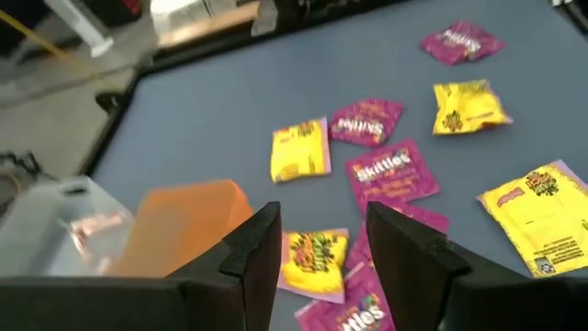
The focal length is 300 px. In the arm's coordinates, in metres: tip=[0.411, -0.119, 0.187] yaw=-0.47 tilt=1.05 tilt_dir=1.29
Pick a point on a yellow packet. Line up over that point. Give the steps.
Yellow packet: at (537, 205)
Going straight down, the gripper lands at: (376, 322)
Offset right in the picture ~ 0.148 m
Offset up in the picture ~ 0.077 m
Picture right, in the arm's axes = (cos(yaw), sin(yaw)) = (cos(-0.47), sin(-0.47)) = (0.892, -0.453)
Picture up, in the arm's axes = (-sin(yaw), cos(yaw)) = (0.453, 0.892)
Move = offset right * picture right + offset up * picture up = 0.148 * (0.892, -0.453) + 0.077 * (0.453, 0.892) = (0.167, 0.002) m
Goal = tip + move = (0.411, -0.119) + (0.167, 0.002) = (0.578, -0.117) m
Length of the move = sqrt(0.167**2 + 0.002**2) = 0.167 m
Lined up before the move (within 0.02 m)? 0.167 >= 0.02, so no
